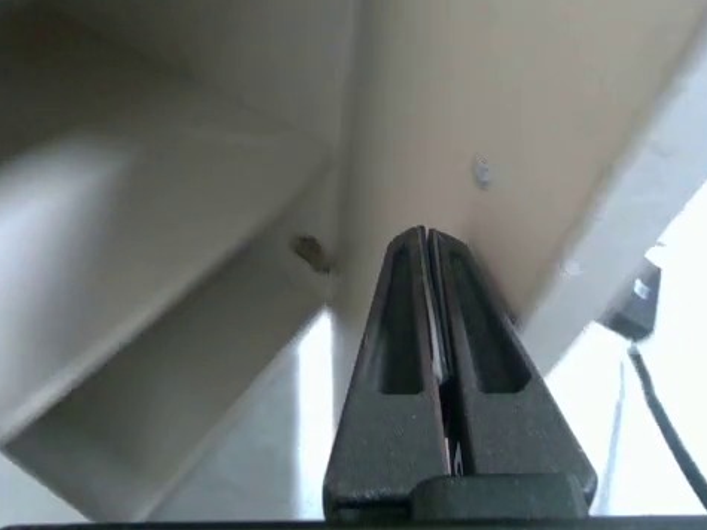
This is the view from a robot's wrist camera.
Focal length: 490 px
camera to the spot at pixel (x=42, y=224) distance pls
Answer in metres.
0.461 metres from the camera.
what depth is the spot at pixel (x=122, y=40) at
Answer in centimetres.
65.7 centimetres.
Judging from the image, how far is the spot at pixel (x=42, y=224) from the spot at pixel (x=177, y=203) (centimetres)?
Around 11.6 centimetres.
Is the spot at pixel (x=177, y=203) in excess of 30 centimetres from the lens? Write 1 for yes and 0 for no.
1
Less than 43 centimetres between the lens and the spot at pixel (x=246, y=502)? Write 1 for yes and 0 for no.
0
